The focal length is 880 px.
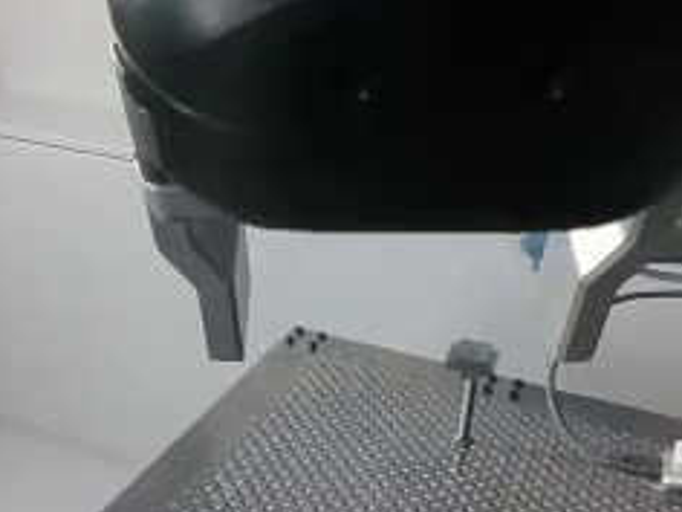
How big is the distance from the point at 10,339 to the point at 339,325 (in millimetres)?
797

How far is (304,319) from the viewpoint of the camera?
1.596 meters

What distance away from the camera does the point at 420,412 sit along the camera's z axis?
3.018ft

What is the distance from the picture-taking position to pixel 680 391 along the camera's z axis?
1394 millimetres

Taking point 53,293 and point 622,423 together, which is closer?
point 622,423

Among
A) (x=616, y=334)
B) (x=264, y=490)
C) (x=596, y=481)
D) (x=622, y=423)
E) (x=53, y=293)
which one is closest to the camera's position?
(x=264, y=490)

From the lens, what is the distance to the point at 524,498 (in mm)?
792

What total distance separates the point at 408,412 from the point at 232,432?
7.49 inches

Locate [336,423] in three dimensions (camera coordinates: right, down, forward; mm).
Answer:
(-4, 171, 884)

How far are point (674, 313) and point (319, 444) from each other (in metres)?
0.751

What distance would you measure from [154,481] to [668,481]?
1.523ft

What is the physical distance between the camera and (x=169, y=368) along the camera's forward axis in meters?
1.777

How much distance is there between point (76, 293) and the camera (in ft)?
5.894

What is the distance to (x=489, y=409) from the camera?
0.937m

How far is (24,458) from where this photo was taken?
6.273 feet

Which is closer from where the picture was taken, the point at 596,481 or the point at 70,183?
the point at 596,481

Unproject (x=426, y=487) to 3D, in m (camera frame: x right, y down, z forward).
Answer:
(0.078, 0.212, 0.795)

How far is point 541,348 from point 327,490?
755 millimetres

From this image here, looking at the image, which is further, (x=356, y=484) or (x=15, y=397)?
(x=15, y=397)

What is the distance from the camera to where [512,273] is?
56.25 inches

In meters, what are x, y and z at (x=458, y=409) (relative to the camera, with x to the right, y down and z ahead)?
(0.125, 0.164, 0.932)

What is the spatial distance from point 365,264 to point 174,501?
32.31 inches

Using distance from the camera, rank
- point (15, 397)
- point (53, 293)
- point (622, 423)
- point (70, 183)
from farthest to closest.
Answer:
point (15, 397), point (53, 293), point (70, 183), point (622, 423)
